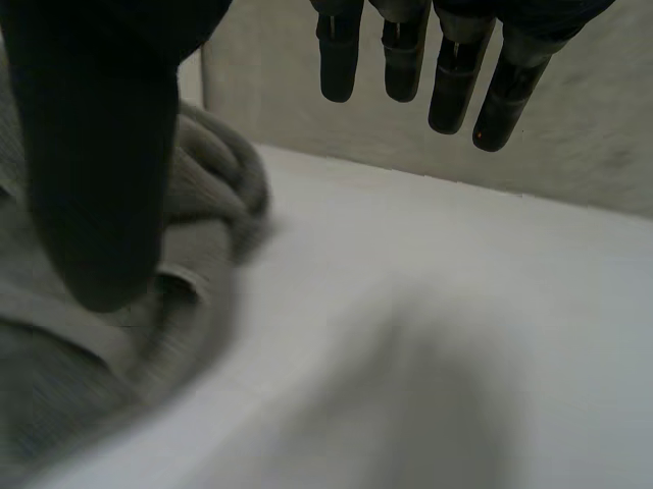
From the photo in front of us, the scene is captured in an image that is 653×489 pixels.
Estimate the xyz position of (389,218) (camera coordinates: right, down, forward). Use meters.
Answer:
(0.087, -0.030, 0.526)

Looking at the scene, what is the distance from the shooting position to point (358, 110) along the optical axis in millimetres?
709

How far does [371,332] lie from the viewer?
332mm

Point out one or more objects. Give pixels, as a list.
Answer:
- towel (122, 336)

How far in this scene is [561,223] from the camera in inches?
20.34

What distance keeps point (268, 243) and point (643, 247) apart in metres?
0.436

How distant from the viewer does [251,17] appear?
772mm

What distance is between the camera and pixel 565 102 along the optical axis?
0.542 m

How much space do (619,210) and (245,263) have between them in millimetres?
506

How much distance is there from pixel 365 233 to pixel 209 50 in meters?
0.618

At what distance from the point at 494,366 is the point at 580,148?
402 millimetres

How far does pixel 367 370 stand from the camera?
0.966 feet

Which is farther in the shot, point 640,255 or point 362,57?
point 362,57

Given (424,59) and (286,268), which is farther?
(424,59)

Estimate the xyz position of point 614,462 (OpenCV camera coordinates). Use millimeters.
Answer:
(173, 131, 237)

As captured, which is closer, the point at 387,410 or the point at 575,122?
the point at 387,410

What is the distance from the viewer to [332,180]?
0.645m

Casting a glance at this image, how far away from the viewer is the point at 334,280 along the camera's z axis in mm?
394
